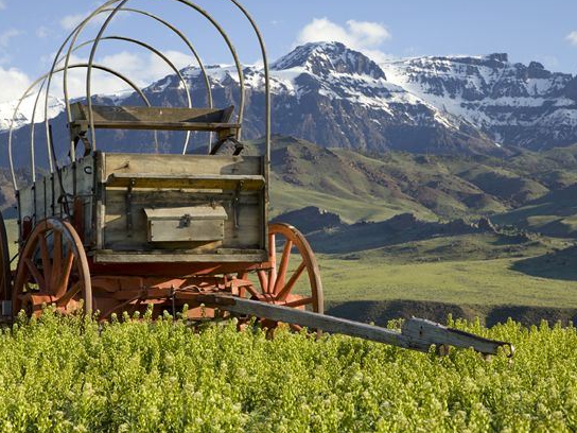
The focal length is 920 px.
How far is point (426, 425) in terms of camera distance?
5636 millimetres

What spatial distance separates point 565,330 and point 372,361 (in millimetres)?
4343

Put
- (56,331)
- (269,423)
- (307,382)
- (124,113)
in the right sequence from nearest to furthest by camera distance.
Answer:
(269,423) → (307,382) → (56,331) → (124,113)

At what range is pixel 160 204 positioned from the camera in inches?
446

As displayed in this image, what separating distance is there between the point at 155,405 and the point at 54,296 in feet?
19.5

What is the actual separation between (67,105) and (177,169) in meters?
1.72

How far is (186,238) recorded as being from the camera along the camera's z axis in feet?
36.9

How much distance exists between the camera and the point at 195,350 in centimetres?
864

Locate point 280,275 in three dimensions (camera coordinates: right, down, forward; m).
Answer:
(-0.12, 0.84, 13.14)

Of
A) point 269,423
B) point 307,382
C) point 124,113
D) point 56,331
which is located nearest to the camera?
point 269,423

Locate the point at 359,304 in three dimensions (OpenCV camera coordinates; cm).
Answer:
(500, 622, 6570)

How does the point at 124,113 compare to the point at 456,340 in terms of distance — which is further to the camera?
the point at 124,113

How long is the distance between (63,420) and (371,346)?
451cm

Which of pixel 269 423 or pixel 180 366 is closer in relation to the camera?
pixel 269 423

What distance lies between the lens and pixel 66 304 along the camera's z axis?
11.2 m

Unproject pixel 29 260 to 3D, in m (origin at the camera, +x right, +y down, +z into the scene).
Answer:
(-3.73, 0.63, 13.08)

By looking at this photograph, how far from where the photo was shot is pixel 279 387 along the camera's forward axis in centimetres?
737

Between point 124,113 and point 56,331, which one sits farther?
point 124,113

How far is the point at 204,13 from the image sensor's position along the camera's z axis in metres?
12.7

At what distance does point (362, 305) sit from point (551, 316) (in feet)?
42.6

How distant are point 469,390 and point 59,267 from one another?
6.30 meters

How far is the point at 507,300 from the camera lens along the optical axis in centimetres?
6603

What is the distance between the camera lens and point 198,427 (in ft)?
18.7
